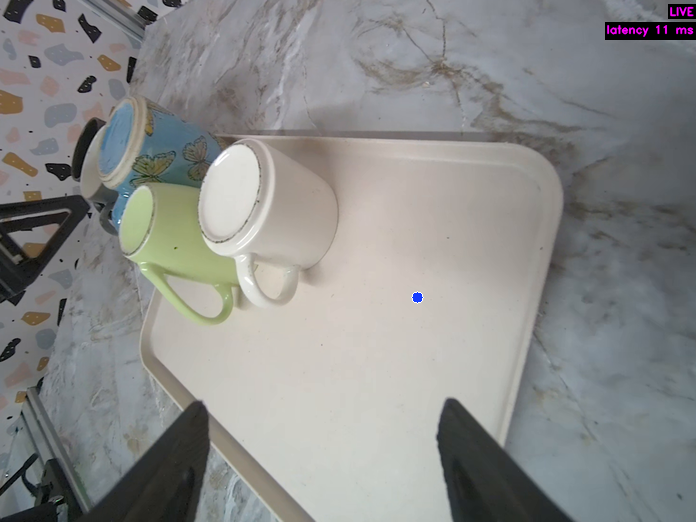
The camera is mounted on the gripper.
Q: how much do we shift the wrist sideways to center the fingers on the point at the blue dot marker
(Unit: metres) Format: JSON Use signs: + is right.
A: {"right_m": 0.061}
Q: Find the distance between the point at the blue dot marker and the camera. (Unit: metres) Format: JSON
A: {"result_m": 0.214}
